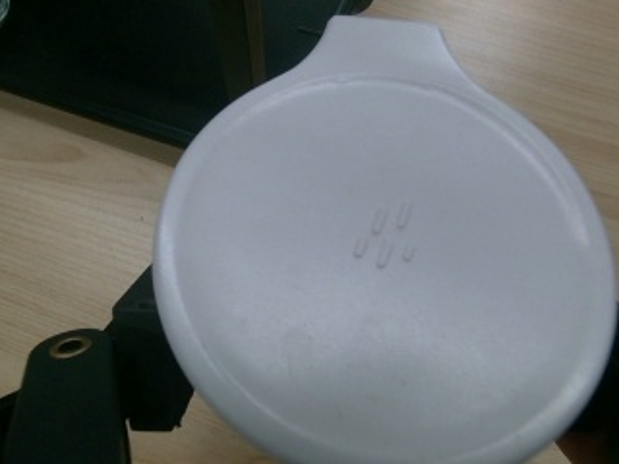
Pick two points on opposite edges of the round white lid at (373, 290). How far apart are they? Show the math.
Physical span ≈ 7.2 cm
Opposite edges: (236, 427), (535, 129)
Span in pixels = √((535 - 236)² + (427 - 129)²) = 422 px
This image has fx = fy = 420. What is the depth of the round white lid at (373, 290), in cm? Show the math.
Depth = focal length × physical span / span in pixels = 420 × 7.2 / 422 = 7.2 cm
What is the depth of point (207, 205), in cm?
7.2
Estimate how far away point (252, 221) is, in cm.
7.0
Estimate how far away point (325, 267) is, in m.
0.067
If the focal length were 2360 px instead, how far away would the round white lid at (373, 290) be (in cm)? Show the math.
Depth = focal length × physical span / span in pixels = 2360 × 7.2 / 422 = 40.3 cm
